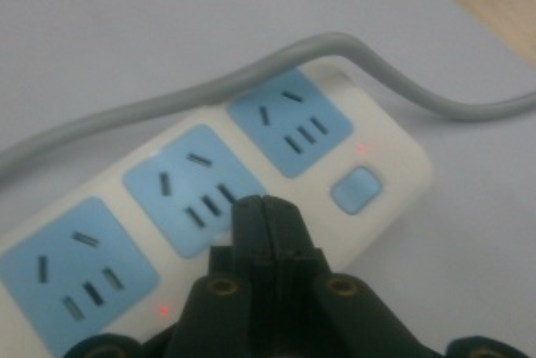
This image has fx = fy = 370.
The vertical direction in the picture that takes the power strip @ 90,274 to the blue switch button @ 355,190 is up.
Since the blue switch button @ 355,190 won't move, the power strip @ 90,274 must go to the right in the image to meet it.
